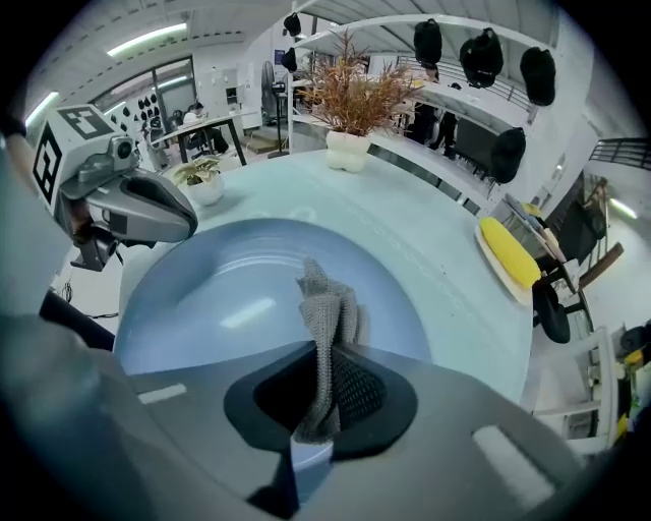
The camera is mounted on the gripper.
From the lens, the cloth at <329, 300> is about 10.9 centimeters away.
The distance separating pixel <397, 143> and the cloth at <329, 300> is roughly 114.3 centimeters.
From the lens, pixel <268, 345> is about 11.4 centimeters away.
